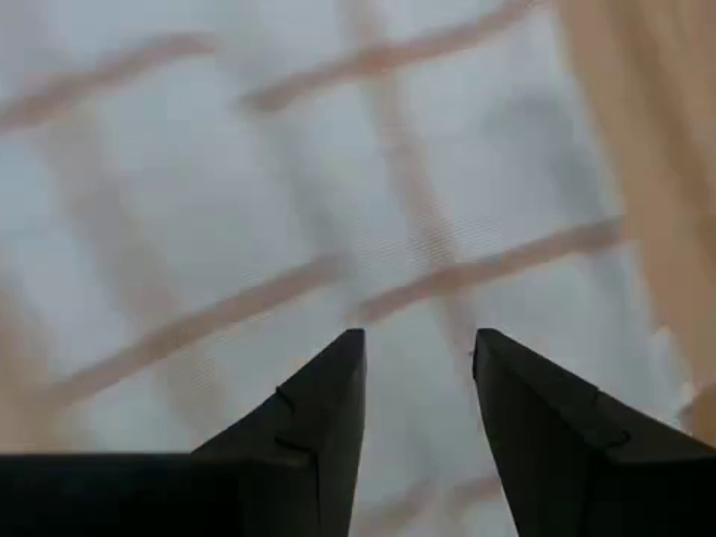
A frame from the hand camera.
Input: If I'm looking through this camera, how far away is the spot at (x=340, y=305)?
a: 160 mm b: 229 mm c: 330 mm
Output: a
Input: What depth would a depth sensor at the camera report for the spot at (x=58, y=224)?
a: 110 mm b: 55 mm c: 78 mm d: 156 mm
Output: d
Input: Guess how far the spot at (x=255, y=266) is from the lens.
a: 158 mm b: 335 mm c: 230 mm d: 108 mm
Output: a
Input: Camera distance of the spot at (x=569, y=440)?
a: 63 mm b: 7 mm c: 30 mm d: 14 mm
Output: a
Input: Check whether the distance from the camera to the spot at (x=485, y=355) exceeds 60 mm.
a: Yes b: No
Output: a
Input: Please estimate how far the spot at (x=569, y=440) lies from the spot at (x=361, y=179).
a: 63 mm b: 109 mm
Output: b
